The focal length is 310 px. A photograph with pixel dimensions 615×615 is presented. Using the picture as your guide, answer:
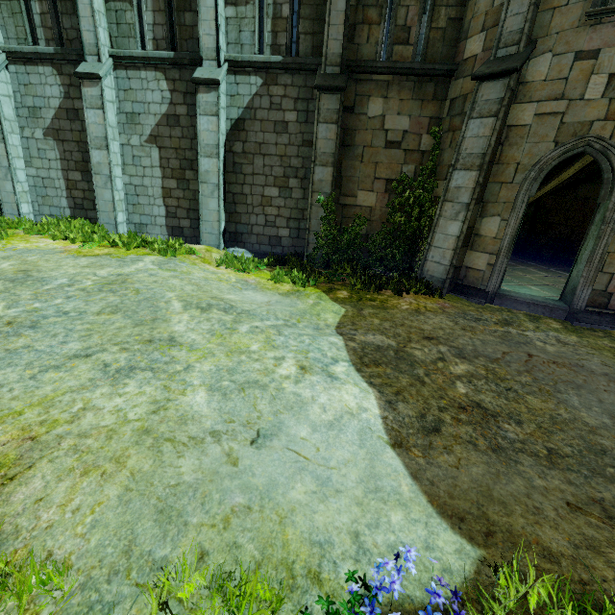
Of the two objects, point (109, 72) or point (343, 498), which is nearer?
point (343, 498)

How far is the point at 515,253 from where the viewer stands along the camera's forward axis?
51.3ft

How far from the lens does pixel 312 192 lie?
956 centimetres

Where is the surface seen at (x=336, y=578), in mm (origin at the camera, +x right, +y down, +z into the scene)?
(199, 1835, 2086)

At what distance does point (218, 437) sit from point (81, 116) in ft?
41.0

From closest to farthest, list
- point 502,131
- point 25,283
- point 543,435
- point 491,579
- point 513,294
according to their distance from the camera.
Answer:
point 491,579, point 543,435, point 25,283, point 502,131, point 513,294

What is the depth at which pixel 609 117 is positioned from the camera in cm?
647

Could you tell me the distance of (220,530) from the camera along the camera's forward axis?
2.16 metres

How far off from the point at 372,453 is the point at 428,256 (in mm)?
6961

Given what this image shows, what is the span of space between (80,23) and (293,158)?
7259mm

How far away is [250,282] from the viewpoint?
26.6 feet

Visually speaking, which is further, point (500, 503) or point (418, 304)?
point (418, 304)

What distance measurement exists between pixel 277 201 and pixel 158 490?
9.31m

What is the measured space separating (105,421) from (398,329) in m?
4.97

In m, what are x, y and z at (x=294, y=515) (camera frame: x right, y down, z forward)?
(-0.10, 1.60, 2.37)

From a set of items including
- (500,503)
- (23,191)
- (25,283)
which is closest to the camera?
(500,503)

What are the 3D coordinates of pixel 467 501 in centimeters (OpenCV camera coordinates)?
(140, 170, 270)

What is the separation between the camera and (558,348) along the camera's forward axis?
602cm

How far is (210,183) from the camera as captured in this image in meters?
9.83

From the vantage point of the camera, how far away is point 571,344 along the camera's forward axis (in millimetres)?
6289

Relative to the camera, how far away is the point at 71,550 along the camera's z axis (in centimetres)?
189

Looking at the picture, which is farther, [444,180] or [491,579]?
[444,180]

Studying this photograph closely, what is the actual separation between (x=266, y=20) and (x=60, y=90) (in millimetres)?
7150
